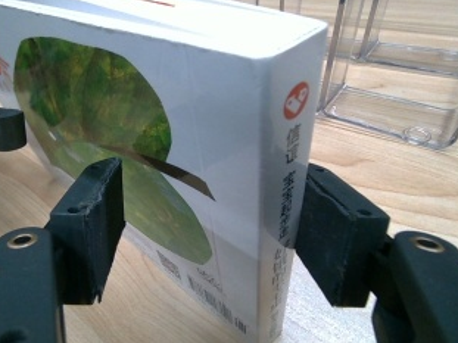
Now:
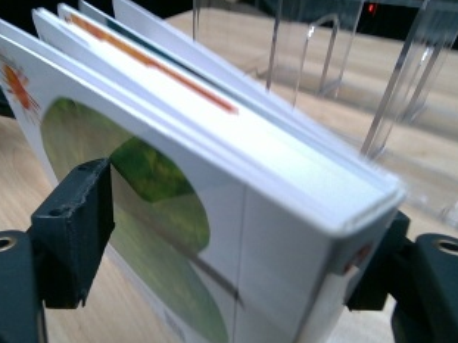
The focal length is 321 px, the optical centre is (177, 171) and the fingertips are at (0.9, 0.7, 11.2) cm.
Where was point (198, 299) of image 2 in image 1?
[178, 217]
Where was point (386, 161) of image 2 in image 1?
[347, 96]
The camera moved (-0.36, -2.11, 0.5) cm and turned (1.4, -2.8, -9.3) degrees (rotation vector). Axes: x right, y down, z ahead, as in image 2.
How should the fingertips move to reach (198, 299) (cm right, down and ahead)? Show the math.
Same point in image 1: (178, 217)
Lens distortion: small
Without the rotation = (178, 217) rotated by (-1.4, 2.8, 9.3) degrees = (186, 226)
Disparity in y = 226 - 299 = -73 px
Pixels from centre = 226 - 171 = 55 px
Depth = (focal length * move down - pixels from centre * move ahead) / disparity = (321 * (-2.11) - 55 * 0.5) / (-73) = (-677.31 - 27.5) / (-73) = -704.81 / (-73) = 9.7 cm
Right of the camera = (x - centre x) * depth / focal length = (198 - 177) * 9.7 / 321 = 0.6 cm
Down from the camera = (y - centre y) * depth / focal length = (299 - 171) * 9.7 / 321 = 3.9 cm
Offset = (right, down, depth) - fingertips = (0.6, 3.9, 9.7) - (0.9, 0.7, 11.2) = (-0.3, 3.2, -1.5) cm
Between the fingers? no
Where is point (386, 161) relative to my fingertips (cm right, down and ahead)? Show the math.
Same point in image 1: (347, 96)
Lens distortion: small
Without the rotation = (347, 96) rotated by (-1.4, 2.8, 9.3) degrees = (376, 133)
Disparity in y = 133 - 161 = -28 px
Pixels from centre = 133 - 171 = -38 px
Depth = (focal length * move down - pixels from centre * move ahead) / disparity = (321 * (-2.11) - (-38) * 0.5) / (-28) = (-677.31 - (-19)) / (-28) = -658.31 / (-28) = 23.5 cm
Right of the camera = (x - centre x) * depth / focal length = (386 - 177) * 23.5 / 321 = 15.3 cm
Down from the camera = (y - centre y) * depth / focal length = (161 - 171) * 23.5 / 321 = -0.7 cm
Offset = (right, down, depth) - fingertips = (15.3, -0.7, 23.5) - (0.9, 0.7, 11.2) = (14.4, -1.4, 12.3) cm
Between the fingers? no
